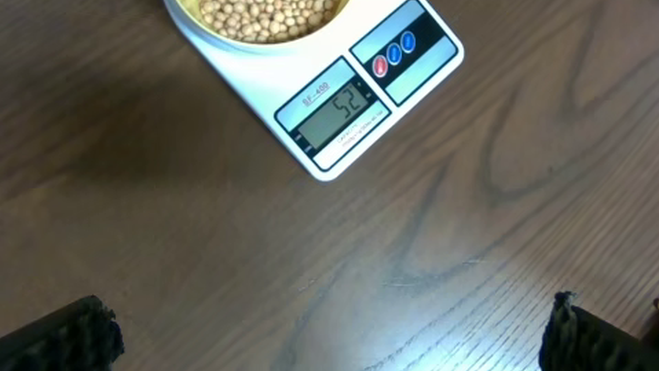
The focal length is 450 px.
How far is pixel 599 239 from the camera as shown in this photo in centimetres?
34.3

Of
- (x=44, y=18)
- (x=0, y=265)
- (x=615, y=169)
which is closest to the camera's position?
(x=0, y=265)

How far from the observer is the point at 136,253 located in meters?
0.314

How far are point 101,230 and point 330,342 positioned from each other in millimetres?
179

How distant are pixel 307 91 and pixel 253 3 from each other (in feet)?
0.252

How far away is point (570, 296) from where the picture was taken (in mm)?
323

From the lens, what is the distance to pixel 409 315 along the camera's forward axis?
32.4 centimetres

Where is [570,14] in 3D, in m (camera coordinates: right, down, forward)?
(0.201, -0.143, 0.364)

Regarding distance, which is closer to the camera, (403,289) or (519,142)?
(403,289)

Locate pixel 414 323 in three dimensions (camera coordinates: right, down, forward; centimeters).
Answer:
(6.1, 9.9, 32.3)

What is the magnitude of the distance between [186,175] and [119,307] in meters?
0.101

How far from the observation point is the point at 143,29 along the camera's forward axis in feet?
1.091

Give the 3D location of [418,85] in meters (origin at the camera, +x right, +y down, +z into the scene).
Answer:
(0.066, -0.074, 0.329)

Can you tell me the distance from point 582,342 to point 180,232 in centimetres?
27.9

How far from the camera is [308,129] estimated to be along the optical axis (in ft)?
1.032

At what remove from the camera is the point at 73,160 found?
12.50 inches

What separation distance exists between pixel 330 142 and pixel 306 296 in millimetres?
111

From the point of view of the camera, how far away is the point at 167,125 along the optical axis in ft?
1.069

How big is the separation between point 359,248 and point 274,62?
0.146 meters

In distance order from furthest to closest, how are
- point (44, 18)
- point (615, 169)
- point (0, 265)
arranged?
point (615, 169), point (44, 18), point (0, 265)

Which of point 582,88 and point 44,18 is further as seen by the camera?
point 582,88

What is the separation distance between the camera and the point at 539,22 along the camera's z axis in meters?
0.361
